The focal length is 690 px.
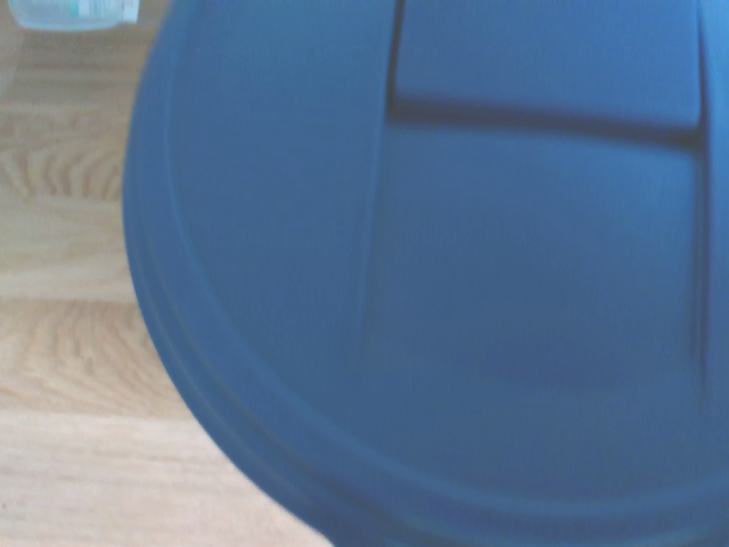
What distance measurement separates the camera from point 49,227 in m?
0.34

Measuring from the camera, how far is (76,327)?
31.8 centimetres

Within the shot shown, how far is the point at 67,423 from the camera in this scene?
11.91 inches

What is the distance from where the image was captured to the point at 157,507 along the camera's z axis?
0.955 ft

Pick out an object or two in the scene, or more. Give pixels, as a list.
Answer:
- blue lid (456, 262)

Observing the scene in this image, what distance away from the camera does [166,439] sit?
0.30m

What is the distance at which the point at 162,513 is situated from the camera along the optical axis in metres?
0.29

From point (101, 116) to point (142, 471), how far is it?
18.0cm

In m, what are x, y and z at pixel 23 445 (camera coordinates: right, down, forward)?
(-0.147, 0.076, 0.299)

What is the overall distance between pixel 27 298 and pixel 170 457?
0.10 m

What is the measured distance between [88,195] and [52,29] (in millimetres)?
92

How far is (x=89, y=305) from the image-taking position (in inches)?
12.67

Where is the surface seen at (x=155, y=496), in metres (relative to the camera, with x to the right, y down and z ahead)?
(-0.088, 0.096, 0.293)

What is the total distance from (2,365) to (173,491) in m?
0.10

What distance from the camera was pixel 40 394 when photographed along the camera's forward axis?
1.006 feet
